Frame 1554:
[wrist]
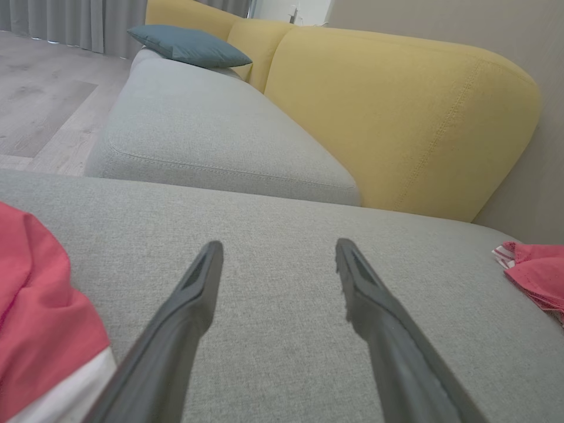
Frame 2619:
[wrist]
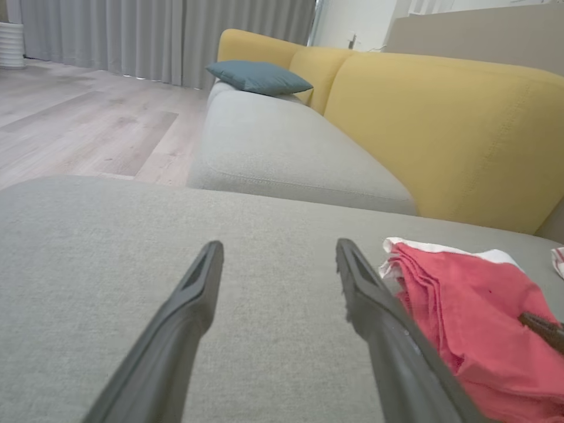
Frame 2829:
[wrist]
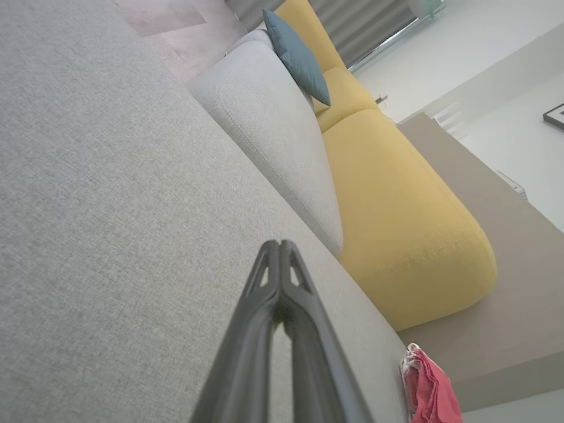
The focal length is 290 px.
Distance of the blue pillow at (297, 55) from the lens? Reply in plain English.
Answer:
1.580 m from the camera.
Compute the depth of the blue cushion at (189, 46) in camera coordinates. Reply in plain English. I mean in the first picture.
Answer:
1.384 m or so.
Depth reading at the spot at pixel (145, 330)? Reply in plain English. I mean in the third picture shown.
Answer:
Somewhere near 0.167 m.
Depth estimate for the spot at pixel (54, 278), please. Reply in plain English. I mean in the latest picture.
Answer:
0.141 m from the camera.
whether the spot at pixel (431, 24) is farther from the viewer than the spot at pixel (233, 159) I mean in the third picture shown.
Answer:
Yes
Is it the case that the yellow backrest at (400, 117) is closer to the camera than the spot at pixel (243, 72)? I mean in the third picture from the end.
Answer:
Yes
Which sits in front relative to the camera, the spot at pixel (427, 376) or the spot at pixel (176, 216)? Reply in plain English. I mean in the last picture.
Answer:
The spot at pixel (176, 216) is closer to the camera.
